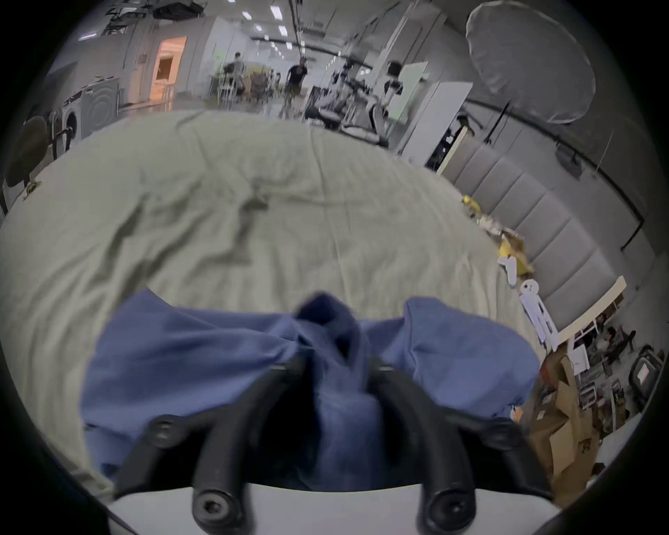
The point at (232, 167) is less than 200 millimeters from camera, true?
No
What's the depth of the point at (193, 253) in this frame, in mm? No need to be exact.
Roughly 162 millimeters
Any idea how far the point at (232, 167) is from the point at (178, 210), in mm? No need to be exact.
Roughly 145 millimeters
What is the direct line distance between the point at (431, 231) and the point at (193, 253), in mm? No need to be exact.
Roughly 424 millimeters
